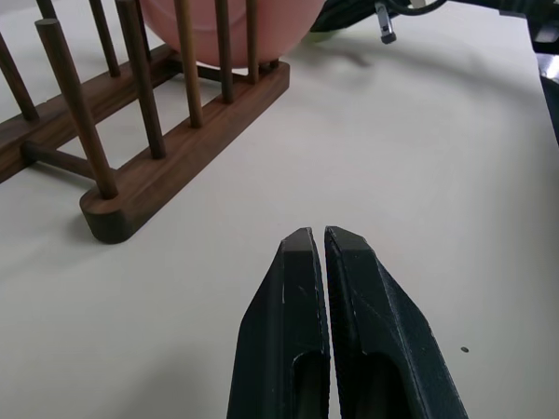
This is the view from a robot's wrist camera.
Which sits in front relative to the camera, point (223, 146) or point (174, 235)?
Point (174, 235)
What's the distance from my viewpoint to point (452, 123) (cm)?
Approximately 27.9 cm
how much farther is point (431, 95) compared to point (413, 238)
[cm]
Approximately 12.5 cm
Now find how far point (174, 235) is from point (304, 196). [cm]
Approximately 7.4 cm
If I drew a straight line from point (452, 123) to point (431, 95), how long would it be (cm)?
Approximately 4.7 cm
